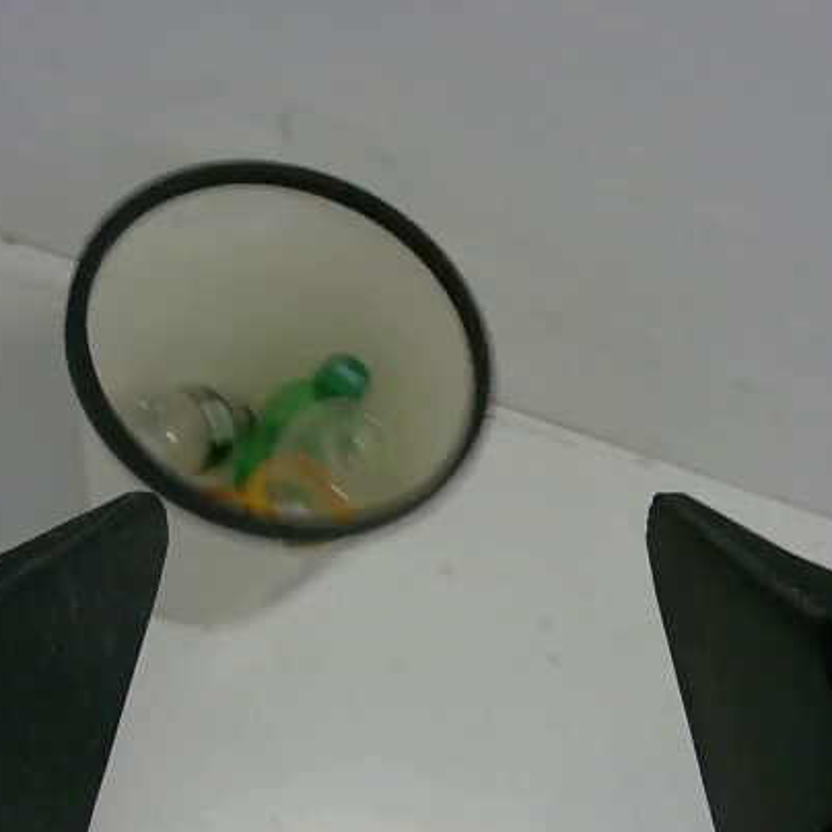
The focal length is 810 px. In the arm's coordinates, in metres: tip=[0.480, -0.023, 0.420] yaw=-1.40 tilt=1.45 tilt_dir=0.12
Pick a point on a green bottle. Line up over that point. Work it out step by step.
Green bottle: at (307, 410)
Where the gripper would land: (140, 785)
Error right in the picture ~ 0.042 m
Error up in the picture ~ 0.186 m
Picture right, in the arm's axes = (cos(yaw), sin(yaw)) = (cos(-1.40), sin(-1.40)) = (0.170, -0.985)
Picture up, in the arm's axes = (-sin(yaw), cos(yaw)) = (0.985, 0.170)
Move = error right * picture right + error up * picture up = 0.042 * (0.170, -0.985) + 0.186 * (0.985, 0.170) = (0.190, -0.010) m
New position = tip + move = (0.480, -0.023) + (0.190, -0.010) = (0.670, -0.033) m
Distance to move = sqrt(0.190**2 + (-0.010)**2) = 0.190 m
Lined up before moving (within 0.02 m)? 0.190 >= 0.02, so no
